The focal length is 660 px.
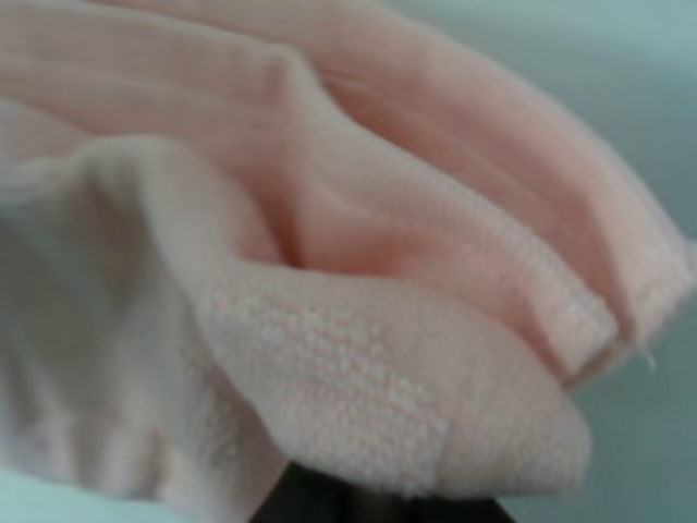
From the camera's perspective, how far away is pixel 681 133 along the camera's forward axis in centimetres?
12.3

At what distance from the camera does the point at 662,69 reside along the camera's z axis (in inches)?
4.70

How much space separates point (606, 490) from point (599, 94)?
0.313ft

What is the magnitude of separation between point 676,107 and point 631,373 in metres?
0.057

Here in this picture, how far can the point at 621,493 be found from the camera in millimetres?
161

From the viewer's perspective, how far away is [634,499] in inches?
6.34

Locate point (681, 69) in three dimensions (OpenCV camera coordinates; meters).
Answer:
(0.059, -0.034, 0.119)

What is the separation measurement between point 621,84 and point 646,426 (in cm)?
7.7

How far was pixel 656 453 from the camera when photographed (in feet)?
0.506

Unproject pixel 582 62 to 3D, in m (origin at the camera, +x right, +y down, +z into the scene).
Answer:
(0.042, -0.037, 0.122)

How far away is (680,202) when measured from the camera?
0.129 meters

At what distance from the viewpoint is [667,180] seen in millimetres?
128

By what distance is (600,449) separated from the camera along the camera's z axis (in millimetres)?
156

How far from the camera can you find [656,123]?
0.405 ft

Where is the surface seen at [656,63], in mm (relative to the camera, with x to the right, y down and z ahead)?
(54, -36, 119)
